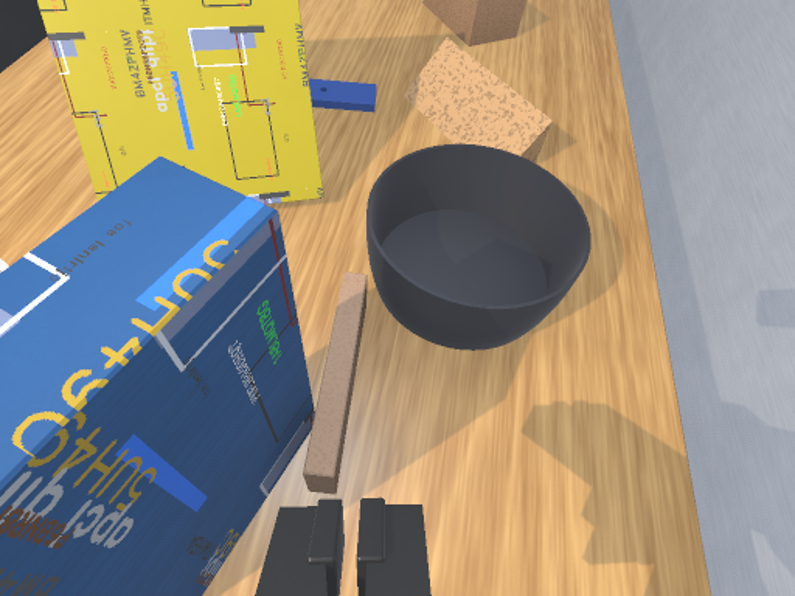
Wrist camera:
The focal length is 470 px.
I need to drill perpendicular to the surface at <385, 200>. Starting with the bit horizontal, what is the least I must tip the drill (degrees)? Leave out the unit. 4
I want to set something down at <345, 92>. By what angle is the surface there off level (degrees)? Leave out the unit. 0
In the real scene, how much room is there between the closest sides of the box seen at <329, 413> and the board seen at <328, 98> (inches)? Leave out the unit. 8
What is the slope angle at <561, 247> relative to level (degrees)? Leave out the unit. 83
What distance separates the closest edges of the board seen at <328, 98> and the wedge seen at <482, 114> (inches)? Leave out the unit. 1
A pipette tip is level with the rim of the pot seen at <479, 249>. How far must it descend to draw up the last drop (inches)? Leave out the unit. 2
